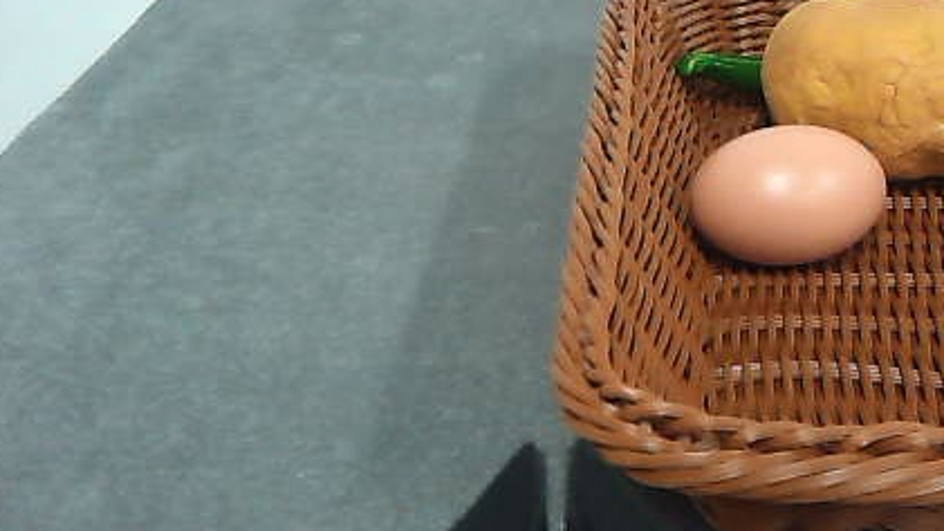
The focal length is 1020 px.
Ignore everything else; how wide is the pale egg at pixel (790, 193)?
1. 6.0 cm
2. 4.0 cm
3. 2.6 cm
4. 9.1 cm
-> 1.
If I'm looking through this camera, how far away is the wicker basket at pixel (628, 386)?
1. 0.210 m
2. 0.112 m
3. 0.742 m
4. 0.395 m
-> 1.
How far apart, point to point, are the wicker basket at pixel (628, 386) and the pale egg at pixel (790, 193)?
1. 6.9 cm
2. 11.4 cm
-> 2.
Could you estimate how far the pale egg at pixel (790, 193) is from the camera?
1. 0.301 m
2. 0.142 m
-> 1.
